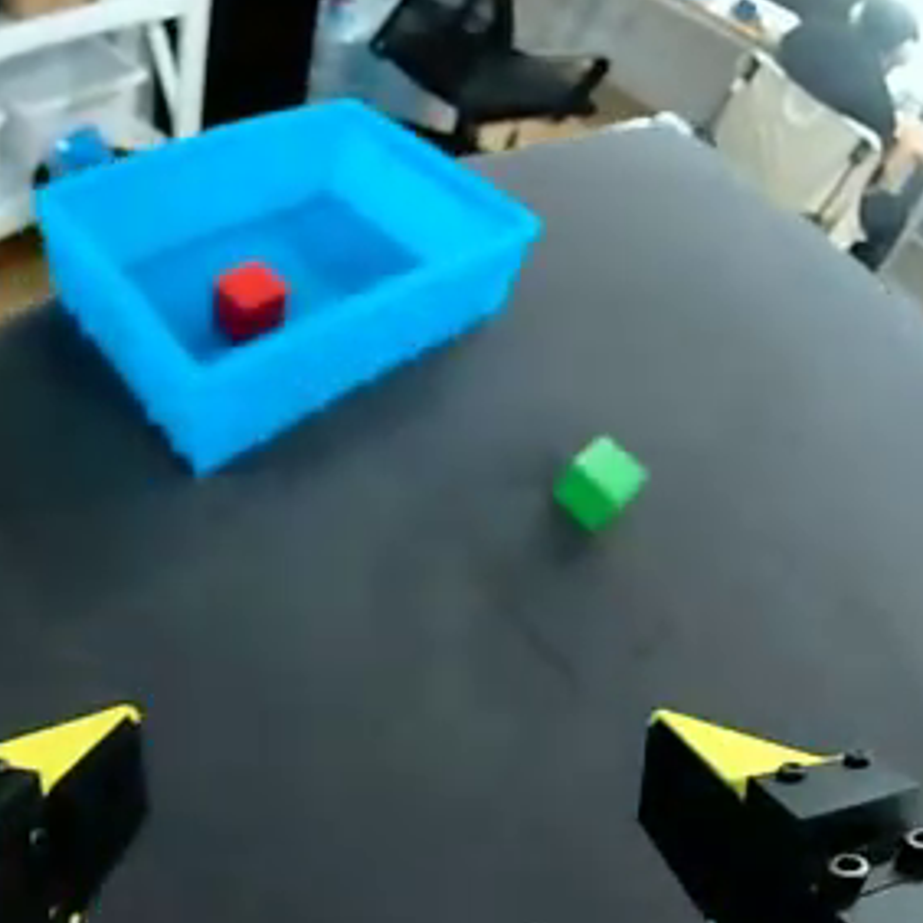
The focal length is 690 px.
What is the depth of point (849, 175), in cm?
138.1
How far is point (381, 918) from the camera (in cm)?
21.1
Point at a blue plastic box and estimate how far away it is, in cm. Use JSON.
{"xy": [397, 247], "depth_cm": 44.0}
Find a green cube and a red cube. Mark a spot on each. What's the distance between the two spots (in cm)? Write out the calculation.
Green cube: at (607, 476), depth ≈ 32.5 cm
Red cube: at (250, 289), depth ≈ 34.3 cm
Difference across the image ≈ 20.2 cm
Depth difference = 34.3 - 32.5 = 1.8 cm
Straight-line distance = √(difference across the image² + depth difference²) = √(20.2² + 1.8²) = 20.3 cm
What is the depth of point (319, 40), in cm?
161.8
